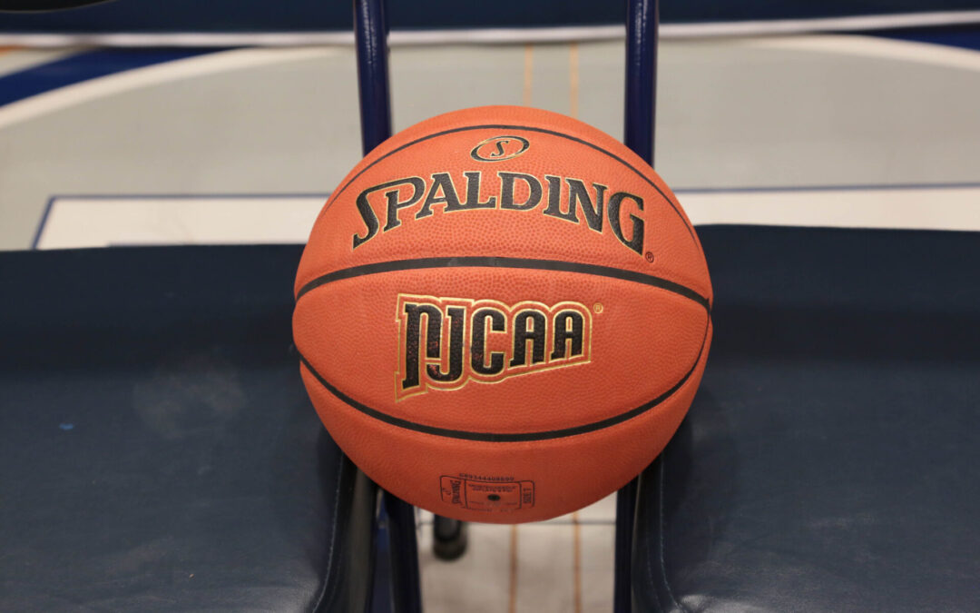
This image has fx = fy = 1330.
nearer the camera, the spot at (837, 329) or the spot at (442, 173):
spot at (442, 173)
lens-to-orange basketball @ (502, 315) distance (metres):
0.74
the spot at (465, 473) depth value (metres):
0.77
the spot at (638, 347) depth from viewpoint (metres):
0.76
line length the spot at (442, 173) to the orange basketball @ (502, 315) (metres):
0.10
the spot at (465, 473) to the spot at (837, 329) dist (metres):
0.31
